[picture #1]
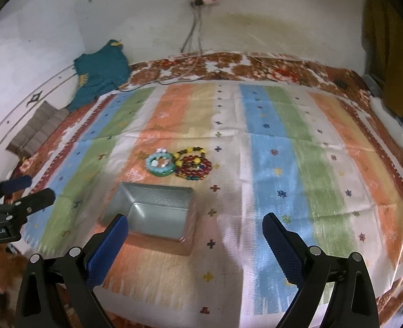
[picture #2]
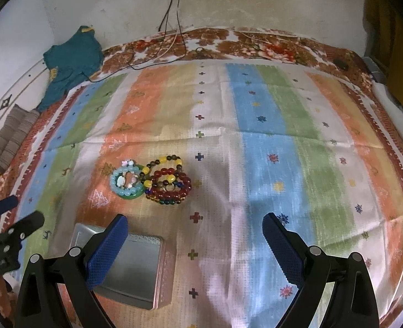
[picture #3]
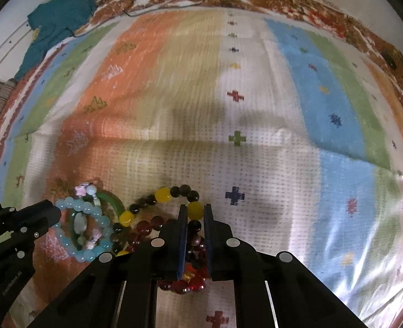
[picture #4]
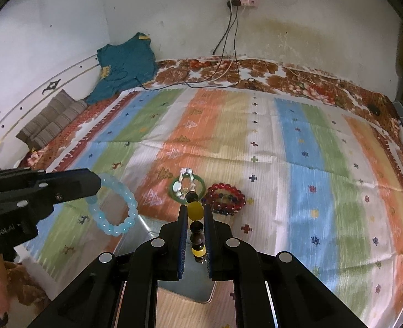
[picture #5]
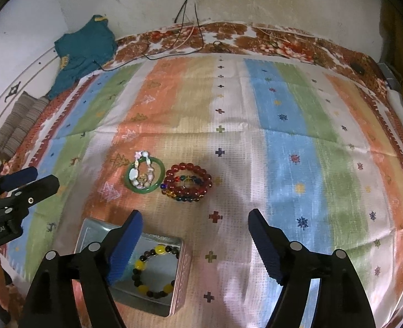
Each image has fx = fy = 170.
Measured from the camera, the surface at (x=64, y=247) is 19.9 cm away.
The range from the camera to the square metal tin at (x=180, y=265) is 14.4 cm.
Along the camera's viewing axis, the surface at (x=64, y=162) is 31.6 cm out.
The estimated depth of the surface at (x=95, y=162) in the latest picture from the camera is 30.4 cm.
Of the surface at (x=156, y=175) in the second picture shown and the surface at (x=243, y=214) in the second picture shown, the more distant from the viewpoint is the surface at (x=156, y=175) in the second picture shown.
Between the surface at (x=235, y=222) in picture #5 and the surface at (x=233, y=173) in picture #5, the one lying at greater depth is the surface at (x=233, y=173) in picture #5.
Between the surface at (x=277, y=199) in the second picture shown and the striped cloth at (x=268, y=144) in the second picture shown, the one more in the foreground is the surface at (x=277, y=199) in the second picture shown.
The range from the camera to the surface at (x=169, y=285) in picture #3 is 10.8 cm.
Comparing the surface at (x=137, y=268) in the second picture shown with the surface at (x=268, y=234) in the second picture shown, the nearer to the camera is the surface at (x=268, y=234) in the second picture shown.
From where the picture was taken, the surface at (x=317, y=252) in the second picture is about 6.0 cm away.
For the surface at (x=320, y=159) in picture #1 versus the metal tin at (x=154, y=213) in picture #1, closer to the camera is the metal tin at (x=154, y=213) in picture #1.
